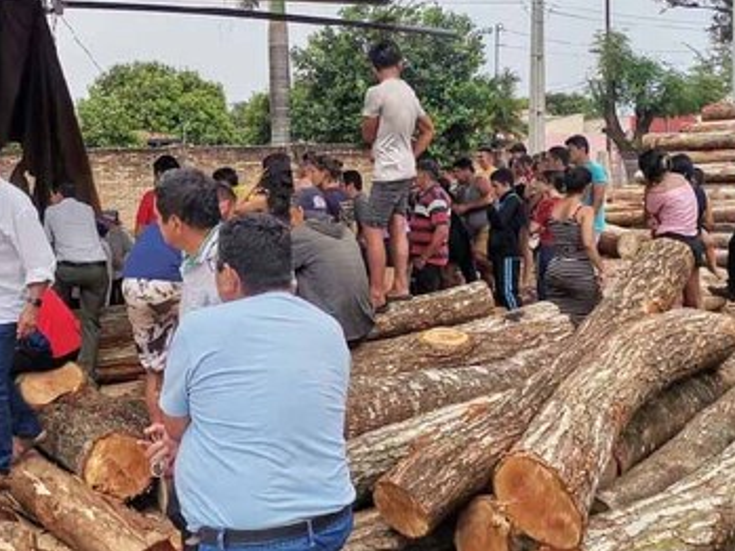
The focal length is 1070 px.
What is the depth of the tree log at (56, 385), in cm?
580.5
